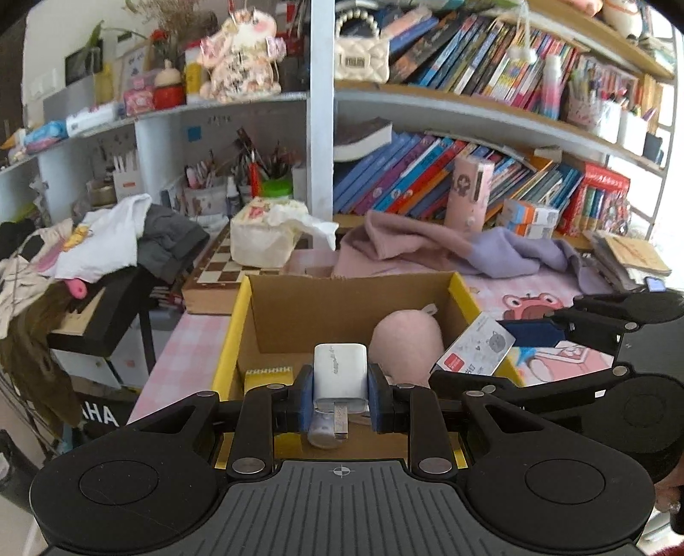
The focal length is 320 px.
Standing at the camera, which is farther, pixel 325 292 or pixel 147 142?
pixel 147 142

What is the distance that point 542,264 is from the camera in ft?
2.010

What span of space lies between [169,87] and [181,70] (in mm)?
48

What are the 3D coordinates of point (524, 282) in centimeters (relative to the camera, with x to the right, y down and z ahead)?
(36.3, -2.4, 56.6)

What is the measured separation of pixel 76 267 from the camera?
43.3cm

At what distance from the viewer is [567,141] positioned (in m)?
0.691

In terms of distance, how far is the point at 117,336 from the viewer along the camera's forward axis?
0.425 meters

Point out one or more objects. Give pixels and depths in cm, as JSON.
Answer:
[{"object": "yellow box", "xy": [463, 297], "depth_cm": 32.4}, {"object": "pink plush toy", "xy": [406, 342], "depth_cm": 32.3}, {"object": "white charger plug", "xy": [340, 371], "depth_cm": 13.7}, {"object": "purple cloth", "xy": [483, 252], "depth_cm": 53.3}]

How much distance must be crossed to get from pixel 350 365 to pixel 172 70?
27.40 inches

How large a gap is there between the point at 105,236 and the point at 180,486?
1.974ft

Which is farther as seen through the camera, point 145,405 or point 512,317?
point 512,317

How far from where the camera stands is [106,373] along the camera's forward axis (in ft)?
3.136

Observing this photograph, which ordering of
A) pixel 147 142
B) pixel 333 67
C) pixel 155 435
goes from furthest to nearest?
pixel 147 142 → pixel 333 67 → pixel 155 435

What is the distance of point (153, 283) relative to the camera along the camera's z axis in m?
0.536

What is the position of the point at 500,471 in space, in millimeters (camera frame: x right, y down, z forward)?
(33, 37, 54)

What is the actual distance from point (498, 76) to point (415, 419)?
0.720m

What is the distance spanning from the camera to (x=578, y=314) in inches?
5.90

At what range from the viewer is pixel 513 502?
4.4cm
